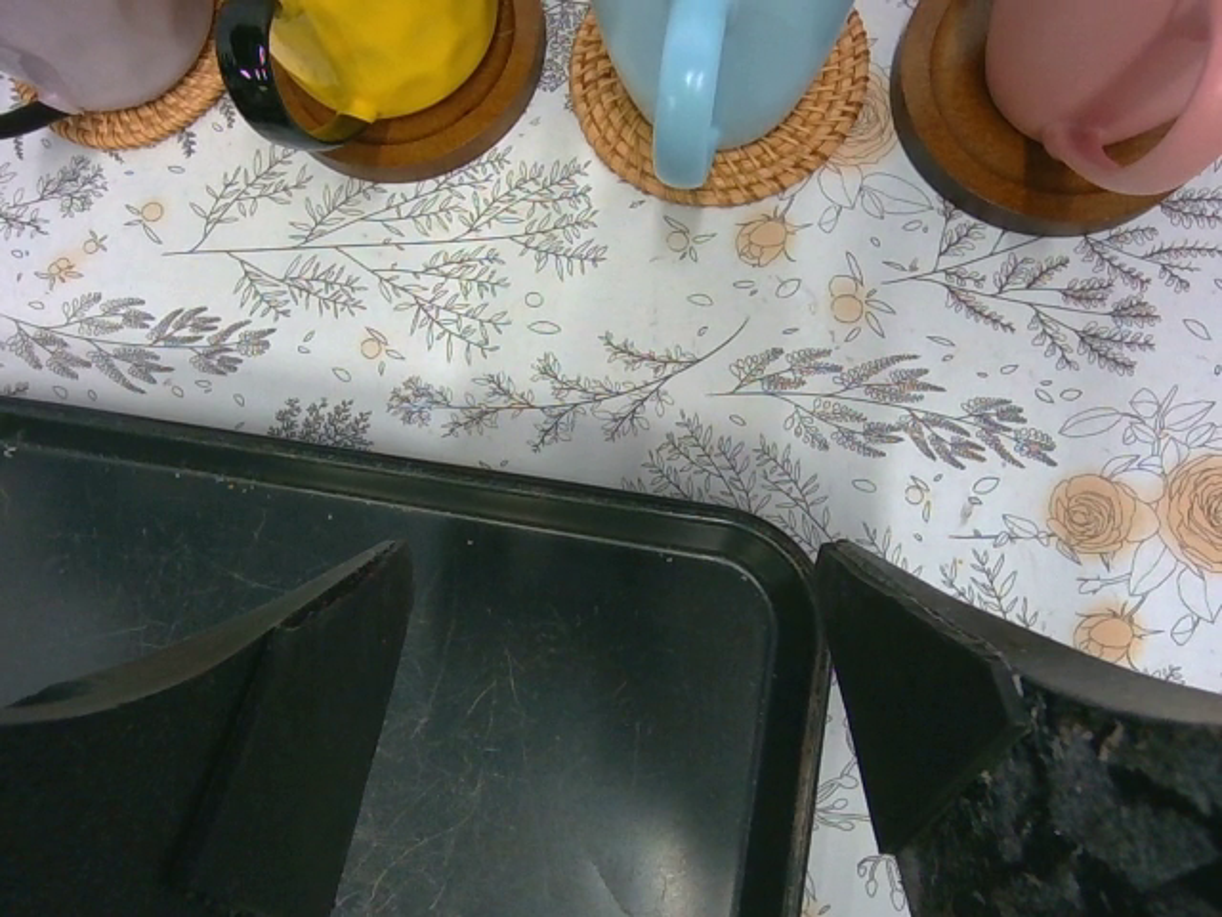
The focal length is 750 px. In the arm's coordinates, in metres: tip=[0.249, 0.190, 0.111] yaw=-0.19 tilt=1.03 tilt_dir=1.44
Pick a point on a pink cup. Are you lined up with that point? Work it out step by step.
Pink cup: at (1089, 75)
Where the gripper would land if it went straight down: (649, 568)
Error right in the picture ~ 0.127 m
Error up in the picture ~ 0.134 m
Picture right, in the arm's axes = (cos(yaw), sin(yaw)) = (cos(-0.19), sin(-0.19)) = (0.982, -0.189)
Picture up, in the arm's axes = (-sin(yaw), cos(yaw)) = (0.189, 0.982)
Move = error right * picture right + error up * picture up = 0.127 * (0.982, -0.189) + 0.134 * (0.189, 0.982) = (0.150, 0.108) m
Target = tip + move = (0.249, 0.190) + (0.150, 0.108) = (0.399, 0.298) m
Distance to move = sqrt(0.150**2 + 0.108**2) = 0.185 m
Lined up (within 0.02 m)? 0.185 >= 0.02, so no
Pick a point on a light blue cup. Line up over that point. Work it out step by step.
Light blue cup: at (715, 71)
Where the gripper would land if it went straight down: (649, 568)
Error right in the picture ~ 0.022 m
Error up in the picture ~ 0.107 m
Picture right, in the arm's axes = (cos(yaw), sin(yaw)) = (cos(-0.19), sin(-0.19)) = (0.982, -0.189)
Picture up, in the arm's axes = (-sin(yaw), cos(yaw)) = (0.189, 0.982)
Move = error right * picture right + error up * picture up = 0.022 * (0.982, -0.189) + 0.107 * (0.189, 0.982) = (0.042, 0.101) m
Target = tip + move = (0.249, 0.190) + (0.042, 0.101) = (0.291, 0.291) m
Distance to move = sqrt(0.042**2 + 0.101**2) = 0.109 m
Lined up already (within 0.02 m)? 0.109 >= 0.02, so no
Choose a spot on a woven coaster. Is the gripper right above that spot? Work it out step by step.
Woven coaster: at (749, 172)
Where the gripper would land if it went straight down: (649, 568)
Error right in the picture ~ 0.036 m
Error up in the picture ~ 0.136 m
Picture right, in the arm's axes = (cos(yaw), sin(yaw)) = (cos(-0.19), sin(-0.19)) = (0.982, -0.189)
Picture up, in the arm's axes = (-sin(yaw), cos(yaw)) = (0.189, 0.982)
Move = error right * picture right + error up * picture up = 0.036 * (0.982, -0.189) + 0.136 * (0.189, 0.982) = (0.061, 0.127) m
Target = tip + move = (0.249, 0.190) + (0.061, 0.127) = (0.310, 0.317) m
Distance to move = sqrt(0.061**2 + 0.127**2) = 0.141 m
Lined up (within 0.02 m)? 0.141 >= 0.02, so no
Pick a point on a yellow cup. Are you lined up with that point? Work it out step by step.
Yellow cup: at (375, 58)
Where the gripper would land if it went straight down: (649, 568)
Error right in the picture ~ -0.081 m
Error up in the picture ~ 0.157 m
Picture right, in the arm's axes = (cos(yaw), sin(yaw)) = (cos(-0.19), sin(-0.19)) = (0.982, -0.189)
Picture up, in the arm's axes = (-sin(yaw), cos(yaw)) = (0.189, 0.982)
Move = error right * picture right + error up * picture up = -0.081 * (0.982, -0.189) + 0.157 * (0.189, 0.982) = (-0.050, 0.169) m
Target = tip + move = (0.249, 0.190) + (-0.050, 0.169) = (0.199, 0.359) m
Distance to move = sqrt((-0.050)**2 + 0.169**2) = 0.176 m
Lined up (within 0.02 m)? 0.176 >= 0.02, so no
